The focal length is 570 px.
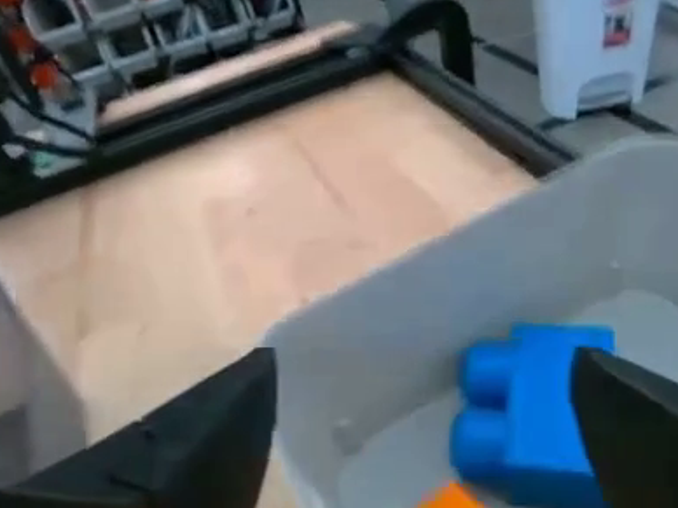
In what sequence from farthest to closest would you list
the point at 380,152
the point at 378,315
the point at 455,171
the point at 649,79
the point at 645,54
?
the point at 649,79 → the point at 645,54 → the point at 380,152 → the point at 455,171 → the point at 378,315

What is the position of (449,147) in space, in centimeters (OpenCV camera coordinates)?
(8.1, -7.8, 41.3)

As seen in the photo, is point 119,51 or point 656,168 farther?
point 119,51

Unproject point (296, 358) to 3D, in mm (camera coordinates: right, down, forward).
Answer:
(-15, 37, 200)

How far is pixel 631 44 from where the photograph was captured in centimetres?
176.6

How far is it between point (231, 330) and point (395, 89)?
0.291m

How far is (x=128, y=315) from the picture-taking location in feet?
1.159

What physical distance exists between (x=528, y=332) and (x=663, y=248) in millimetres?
74

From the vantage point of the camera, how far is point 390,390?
9.09 inches

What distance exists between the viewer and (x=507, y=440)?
0.191 m

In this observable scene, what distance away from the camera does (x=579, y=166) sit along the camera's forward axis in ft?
0.730

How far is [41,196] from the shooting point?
1.639 feet

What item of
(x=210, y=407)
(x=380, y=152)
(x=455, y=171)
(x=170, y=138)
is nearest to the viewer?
(x=210, y=407)

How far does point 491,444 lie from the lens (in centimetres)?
19.5

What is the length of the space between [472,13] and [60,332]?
3.005 metres

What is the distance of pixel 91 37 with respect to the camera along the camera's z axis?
1.872 metres

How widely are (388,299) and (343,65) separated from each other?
0.382 meters

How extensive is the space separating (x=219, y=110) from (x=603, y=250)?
14.96 inches

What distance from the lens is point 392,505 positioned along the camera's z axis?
0.707 ft

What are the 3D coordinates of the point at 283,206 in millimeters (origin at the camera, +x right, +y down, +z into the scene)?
(-38, -33, 404)

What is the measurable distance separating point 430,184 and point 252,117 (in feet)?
0.713

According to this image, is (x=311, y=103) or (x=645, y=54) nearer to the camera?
(x=311, y=103)

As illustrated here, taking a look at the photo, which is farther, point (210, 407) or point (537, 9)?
point (537, 9)
